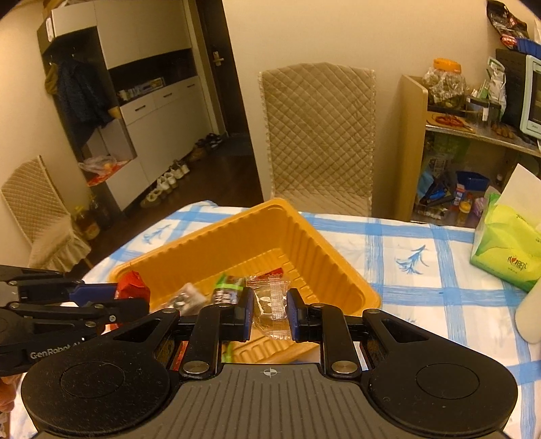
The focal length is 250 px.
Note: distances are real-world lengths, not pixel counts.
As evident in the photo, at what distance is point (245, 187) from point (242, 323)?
6.486ft

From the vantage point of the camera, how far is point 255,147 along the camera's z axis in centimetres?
127.4

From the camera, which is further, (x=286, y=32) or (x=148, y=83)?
(x=148, y=83)

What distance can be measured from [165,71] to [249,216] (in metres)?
2.693

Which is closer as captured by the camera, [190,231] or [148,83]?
[190,231]

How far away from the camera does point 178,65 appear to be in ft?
7.210

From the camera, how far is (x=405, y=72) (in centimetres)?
76.0

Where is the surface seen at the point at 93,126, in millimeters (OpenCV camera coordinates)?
(-1488, -900, 1603)

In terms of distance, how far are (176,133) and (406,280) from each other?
2.557m

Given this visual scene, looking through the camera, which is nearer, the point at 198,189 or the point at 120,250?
the point at 120,250

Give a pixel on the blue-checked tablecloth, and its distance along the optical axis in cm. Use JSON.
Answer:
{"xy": [423, 290], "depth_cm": 27.6}

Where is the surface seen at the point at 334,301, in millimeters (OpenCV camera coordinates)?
(71, 76, 269)

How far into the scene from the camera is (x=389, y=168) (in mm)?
1080

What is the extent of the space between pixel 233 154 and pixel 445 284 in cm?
254.5

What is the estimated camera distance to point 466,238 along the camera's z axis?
320 millimetres

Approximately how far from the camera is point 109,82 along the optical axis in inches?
57.06

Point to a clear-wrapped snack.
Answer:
(271, 304)

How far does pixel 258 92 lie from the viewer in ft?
3.443

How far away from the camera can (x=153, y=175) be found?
2142mm
